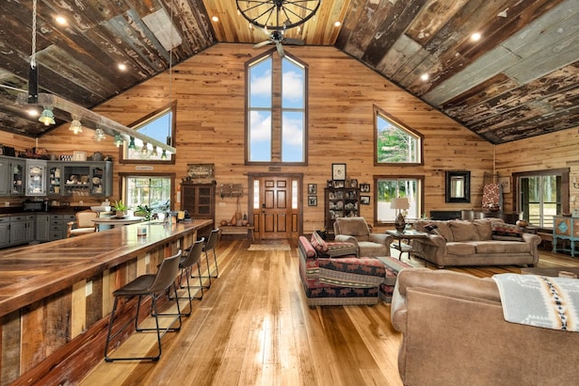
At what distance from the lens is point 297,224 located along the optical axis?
8181 mm

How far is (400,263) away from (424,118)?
6044 mm

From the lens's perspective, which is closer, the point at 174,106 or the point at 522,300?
the point at 522,300

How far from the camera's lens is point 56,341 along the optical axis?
1.96 meters

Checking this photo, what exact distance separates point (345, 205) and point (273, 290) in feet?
15.4

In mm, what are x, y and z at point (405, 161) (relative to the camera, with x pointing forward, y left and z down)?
(8477, -3525, -962)

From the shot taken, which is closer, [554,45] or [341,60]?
[554,45]

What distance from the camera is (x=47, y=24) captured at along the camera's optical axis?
191 inches

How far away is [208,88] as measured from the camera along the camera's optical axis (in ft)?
26.5

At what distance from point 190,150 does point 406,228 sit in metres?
6.07

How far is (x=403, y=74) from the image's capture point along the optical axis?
25.2 ft

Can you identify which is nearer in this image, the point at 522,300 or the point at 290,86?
the point at 522,300

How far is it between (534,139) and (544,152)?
0.46 m

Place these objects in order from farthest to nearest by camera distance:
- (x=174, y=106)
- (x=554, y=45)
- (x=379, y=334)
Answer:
(x=174, y=106) > (x=554, y=45) > (x=379, y=334)

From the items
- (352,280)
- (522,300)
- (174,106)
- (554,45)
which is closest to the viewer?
(522,300)

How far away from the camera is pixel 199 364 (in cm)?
221

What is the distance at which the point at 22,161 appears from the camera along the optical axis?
6.85 meters

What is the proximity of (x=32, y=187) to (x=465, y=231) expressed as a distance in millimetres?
10173

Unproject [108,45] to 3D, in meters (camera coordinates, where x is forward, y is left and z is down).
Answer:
(5.97, 3.87, -3.16)

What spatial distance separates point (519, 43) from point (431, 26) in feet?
5.18

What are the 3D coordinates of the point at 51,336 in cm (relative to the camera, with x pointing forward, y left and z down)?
(192, 164, 99)

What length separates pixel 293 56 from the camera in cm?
828

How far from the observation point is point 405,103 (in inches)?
329
